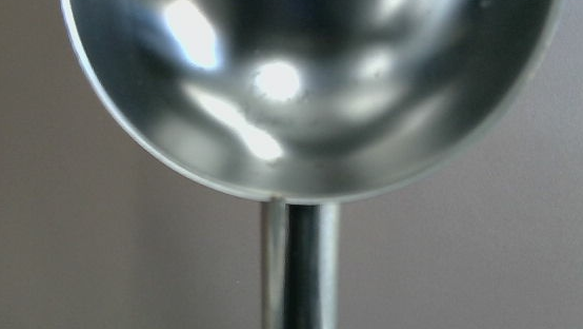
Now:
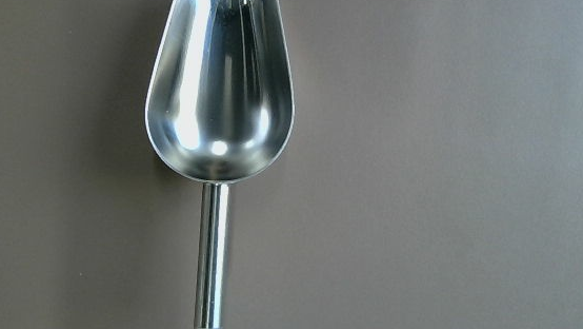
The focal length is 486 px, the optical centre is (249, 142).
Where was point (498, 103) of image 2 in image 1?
out of view
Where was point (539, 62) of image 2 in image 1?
out of view
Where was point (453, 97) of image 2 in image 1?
out of view
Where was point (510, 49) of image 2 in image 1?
out of view
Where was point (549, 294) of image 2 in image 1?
out of view
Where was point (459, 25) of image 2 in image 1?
out of view
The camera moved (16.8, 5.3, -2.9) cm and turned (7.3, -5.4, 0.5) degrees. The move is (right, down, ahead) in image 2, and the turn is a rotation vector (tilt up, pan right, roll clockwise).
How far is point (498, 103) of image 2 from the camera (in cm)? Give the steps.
In image 1: out of view, so can't triangulate
Depth: about 35.1 cm
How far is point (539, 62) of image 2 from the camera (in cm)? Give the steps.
In image 1: out of view, so can't triangulate
Depth: about 35.0 cm
